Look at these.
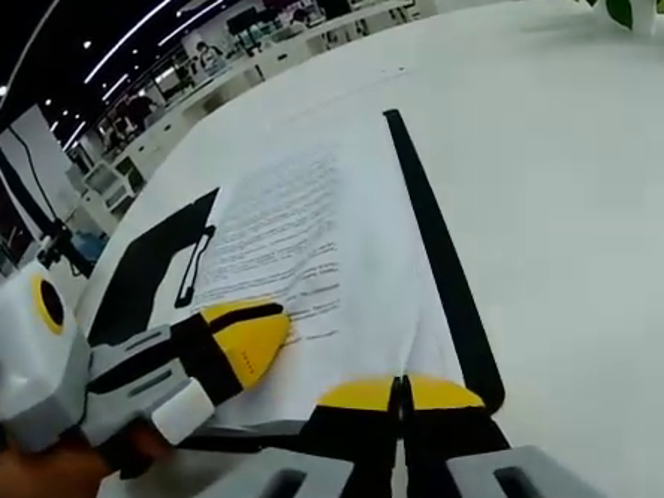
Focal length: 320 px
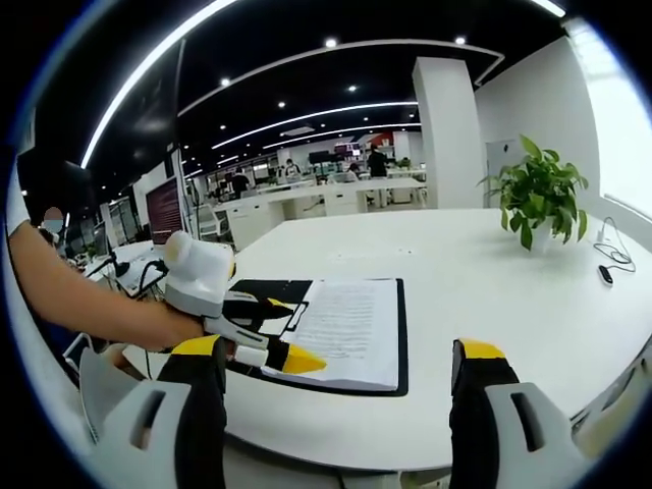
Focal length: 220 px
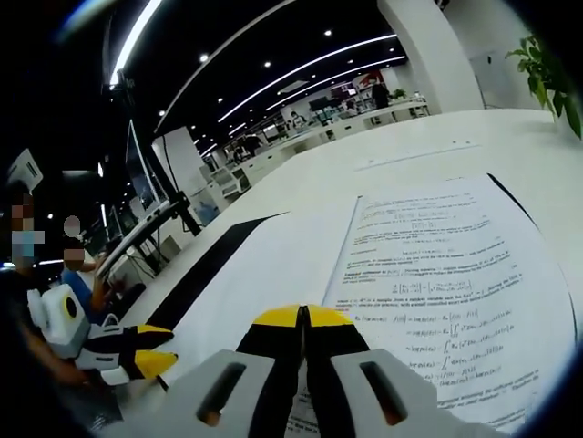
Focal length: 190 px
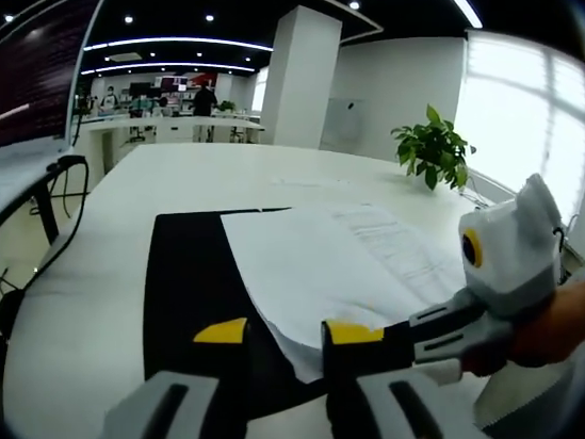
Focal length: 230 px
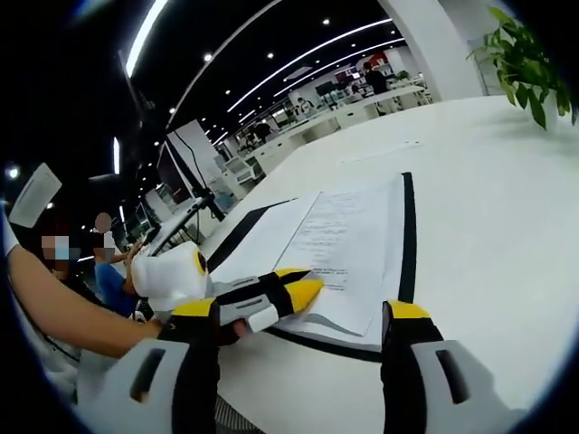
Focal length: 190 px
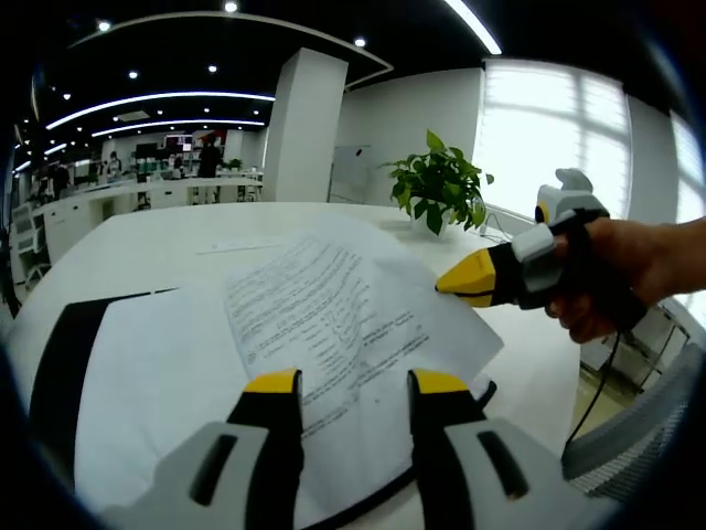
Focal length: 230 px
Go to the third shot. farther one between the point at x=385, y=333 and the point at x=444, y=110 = The point at x=444, y=110
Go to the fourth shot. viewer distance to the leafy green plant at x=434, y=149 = 30.3 inches
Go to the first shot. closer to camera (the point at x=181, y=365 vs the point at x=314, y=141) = The point at x=181, y=365
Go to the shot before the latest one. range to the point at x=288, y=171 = 31.4 inches
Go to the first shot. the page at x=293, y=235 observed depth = 9.1 inches
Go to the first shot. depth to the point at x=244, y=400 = 6.0 inches
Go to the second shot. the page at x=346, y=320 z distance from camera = 15.5 inches
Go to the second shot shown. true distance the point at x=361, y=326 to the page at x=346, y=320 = 1.3 inches
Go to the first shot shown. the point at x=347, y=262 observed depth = 7.3 inches
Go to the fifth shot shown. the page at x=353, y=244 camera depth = 9.4 inches
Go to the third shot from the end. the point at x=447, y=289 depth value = 9.9 inches
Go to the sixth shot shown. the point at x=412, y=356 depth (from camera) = 5.8 inches
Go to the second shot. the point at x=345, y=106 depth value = 174.0 inches
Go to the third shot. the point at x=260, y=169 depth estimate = 105.0 inches
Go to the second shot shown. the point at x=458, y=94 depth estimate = 76.1 inches
